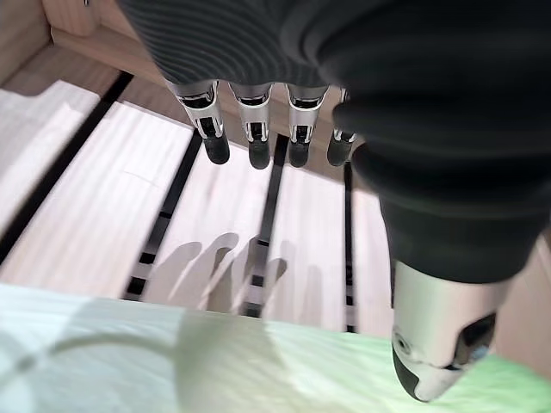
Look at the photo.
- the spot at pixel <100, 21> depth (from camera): 23.4 cm
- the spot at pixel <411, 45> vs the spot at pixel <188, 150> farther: the spot at pixel <188, 150>
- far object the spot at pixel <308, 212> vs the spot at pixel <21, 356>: the spot at pixel <308, 212>
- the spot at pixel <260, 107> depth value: 14.4 cm
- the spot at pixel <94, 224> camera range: 19.4 cm
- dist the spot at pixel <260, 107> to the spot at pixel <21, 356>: 17.8 cm
